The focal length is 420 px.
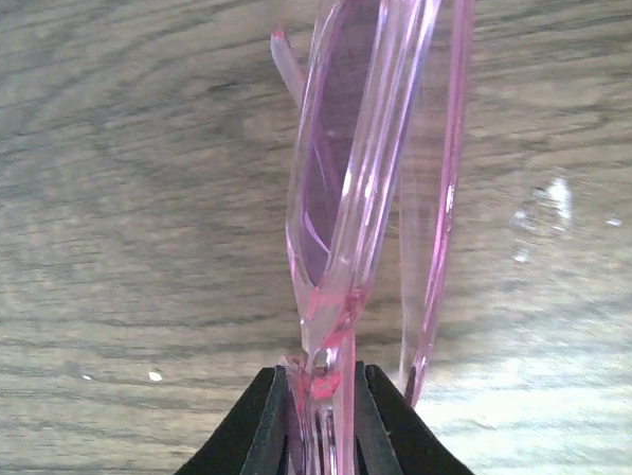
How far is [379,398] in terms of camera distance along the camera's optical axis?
0.073 metres

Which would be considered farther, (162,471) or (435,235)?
(162,471)

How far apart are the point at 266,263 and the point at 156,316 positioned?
4.0 cm

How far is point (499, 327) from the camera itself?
0.366 ft

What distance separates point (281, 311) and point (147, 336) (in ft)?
0.146

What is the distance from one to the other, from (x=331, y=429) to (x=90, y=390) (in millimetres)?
81

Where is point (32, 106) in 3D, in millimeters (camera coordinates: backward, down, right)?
(-125, -40, -86)

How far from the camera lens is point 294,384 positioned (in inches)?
4.69

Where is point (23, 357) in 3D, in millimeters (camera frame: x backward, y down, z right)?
(-138, 40, -98)

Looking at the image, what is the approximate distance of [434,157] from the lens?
0.107m

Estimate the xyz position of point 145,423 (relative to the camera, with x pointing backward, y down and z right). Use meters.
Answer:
(-0.134, 0.061, -0.056)

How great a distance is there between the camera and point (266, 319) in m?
0.122

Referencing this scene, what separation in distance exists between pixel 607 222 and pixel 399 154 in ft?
0.181

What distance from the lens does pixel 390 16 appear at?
103mm

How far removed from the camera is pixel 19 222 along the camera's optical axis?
13.1 centimetres

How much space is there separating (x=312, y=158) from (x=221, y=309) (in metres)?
0.052

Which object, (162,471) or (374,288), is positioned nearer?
(374,288)

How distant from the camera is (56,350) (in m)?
0.136

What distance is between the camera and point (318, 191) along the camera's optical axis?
0.113 m

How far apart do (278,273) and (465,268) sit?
0.169 ft
